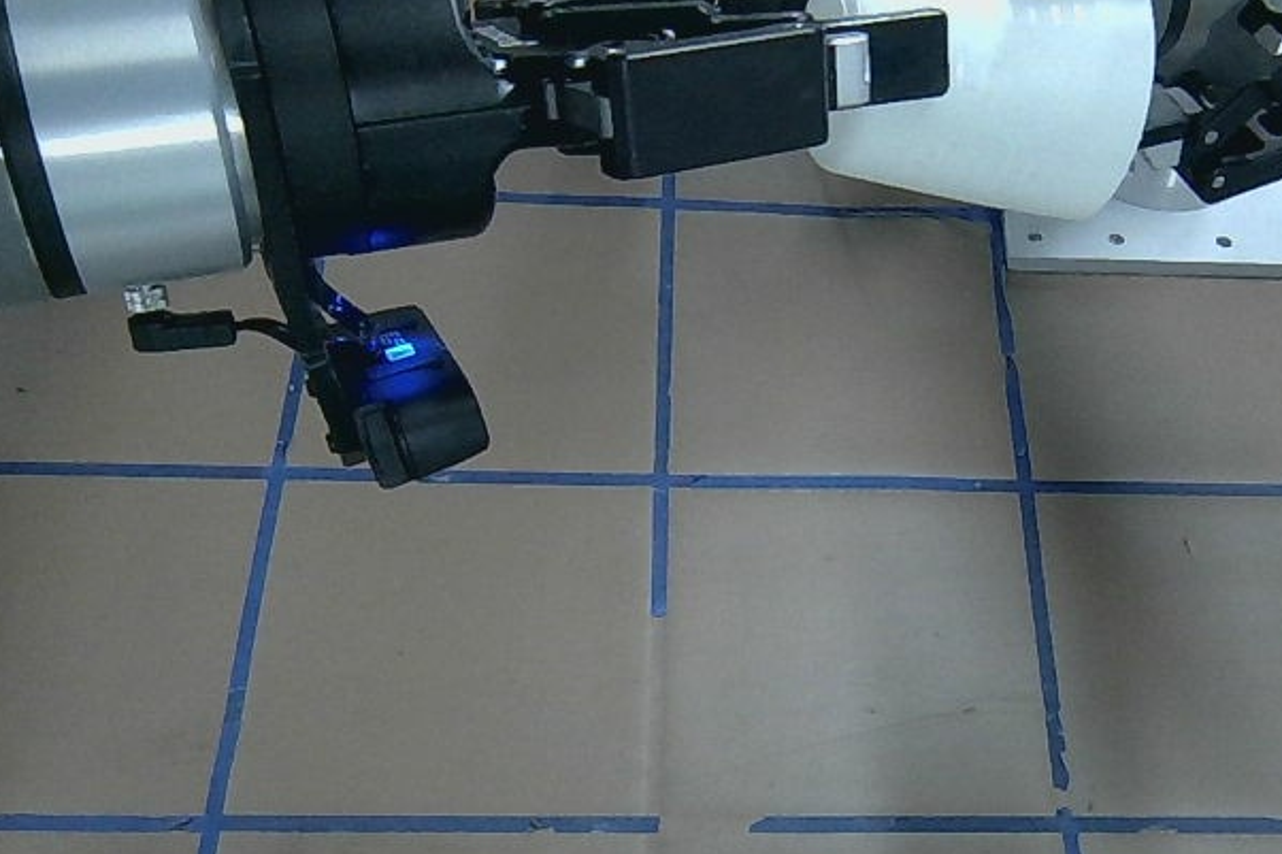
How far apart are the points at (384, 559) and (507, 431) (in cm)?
12.3
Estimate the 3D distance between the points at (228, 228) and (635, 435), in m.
0.638
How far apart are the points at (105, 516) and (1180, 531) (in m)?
0.690
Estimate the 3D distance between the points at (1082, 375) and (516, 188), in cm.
43.4
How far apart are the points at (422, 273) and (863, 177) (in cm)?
68.8
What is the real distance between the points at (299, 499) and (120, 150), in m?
0.635
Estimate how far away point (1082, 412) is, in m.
1.018
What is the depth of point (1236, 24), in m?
0.425
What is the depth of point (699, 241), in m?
1.079
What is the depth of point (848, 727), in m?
0.888
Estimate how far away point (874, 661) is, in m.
0.907
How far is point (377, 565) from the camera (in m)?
0.929
